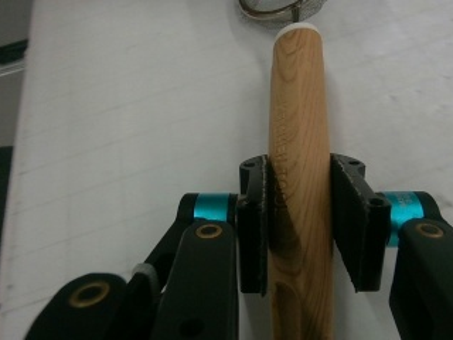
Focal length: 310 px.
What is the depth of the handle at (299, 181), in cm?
8.9
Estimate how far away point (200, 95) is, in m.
0.146
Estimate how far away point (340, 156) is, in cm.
9.6
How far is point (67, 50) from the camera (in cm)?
17.5
